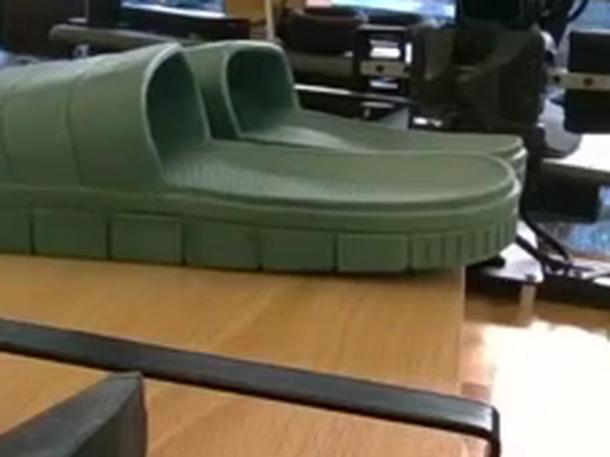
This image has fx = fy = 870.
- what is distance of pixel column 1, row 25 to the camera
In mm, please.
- 2401mm
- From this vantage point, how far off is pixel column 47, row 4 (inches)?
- 90.9in
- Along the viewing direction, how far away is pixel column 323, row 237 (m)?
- 0.296m
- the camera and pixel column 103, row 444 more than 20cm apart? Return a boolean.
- False
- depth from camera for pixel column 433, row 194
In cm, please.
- 31.1cm
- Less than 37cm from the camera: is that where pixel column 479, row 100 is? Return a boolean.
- False
